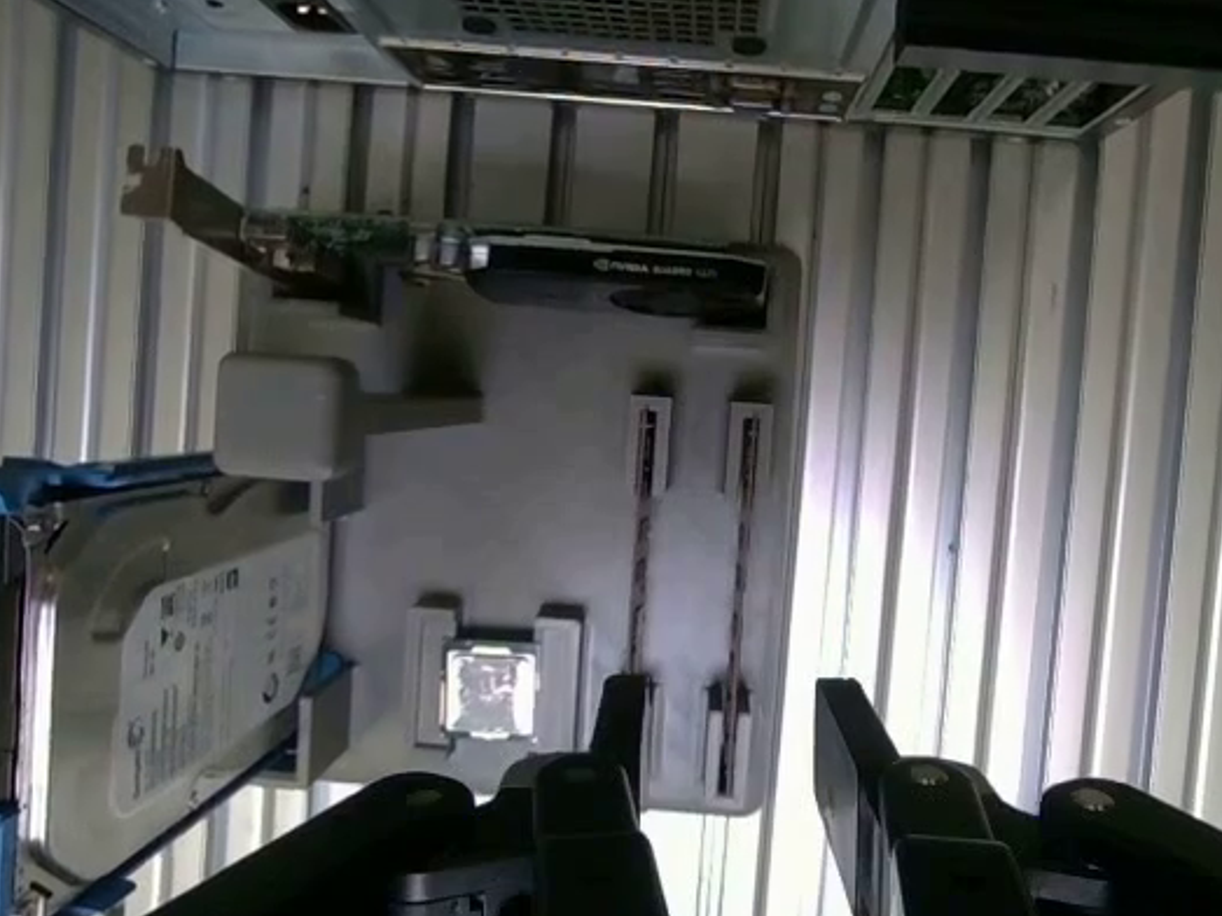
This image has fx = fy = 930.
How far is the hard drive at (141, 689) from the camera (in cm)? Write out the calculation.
Real span ~ 10.0 cm
Edges: (134, 486), (147, 850)
Span in the image = sqrt((147 - 134)**2 + (850 - 486)**2) = 364 px
Depth = focal length * real span / span in the image = 930 * 10.0 / 364 = 25.5 cm
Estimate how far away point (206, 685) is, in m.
0.271
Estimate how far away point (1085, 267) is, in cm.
34.4
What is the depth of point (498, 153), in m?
0.350
